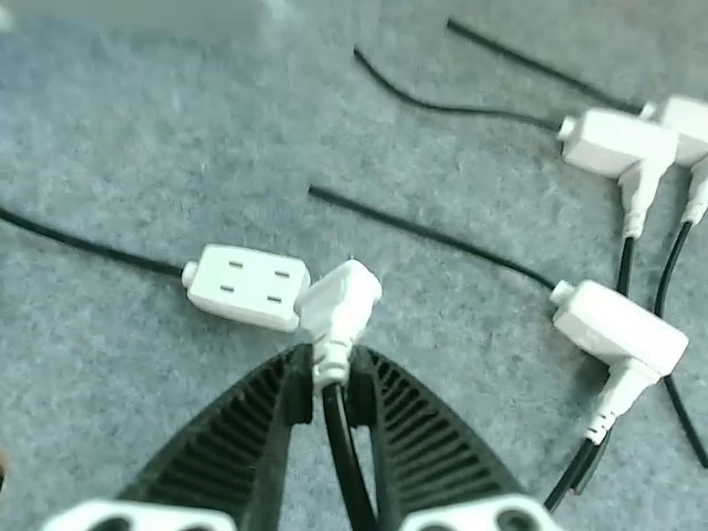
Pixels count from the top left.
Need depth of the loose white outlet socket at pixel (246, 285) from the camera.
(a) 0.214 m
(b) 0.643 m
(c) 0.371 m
a
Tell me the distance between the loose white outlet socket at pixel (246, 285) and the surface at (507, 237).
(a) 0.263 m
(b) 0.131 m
b
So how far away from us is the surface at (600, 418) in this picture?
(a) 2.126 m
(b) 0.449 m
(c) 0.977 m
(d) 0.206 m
d
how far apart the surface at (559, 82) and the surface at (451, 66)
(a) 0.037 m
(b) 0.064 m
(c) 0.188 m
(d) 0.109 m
b
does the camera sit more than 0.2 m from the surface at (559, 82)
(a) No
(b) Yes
b
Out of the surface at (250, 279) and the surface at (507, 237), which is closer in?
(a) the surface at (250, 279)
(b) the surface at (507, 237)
a
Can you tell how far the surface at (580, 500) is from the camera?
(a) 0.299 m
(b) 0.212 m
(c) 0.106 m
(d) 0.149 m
b
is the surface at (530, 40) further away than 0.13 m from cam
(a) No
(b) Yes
b
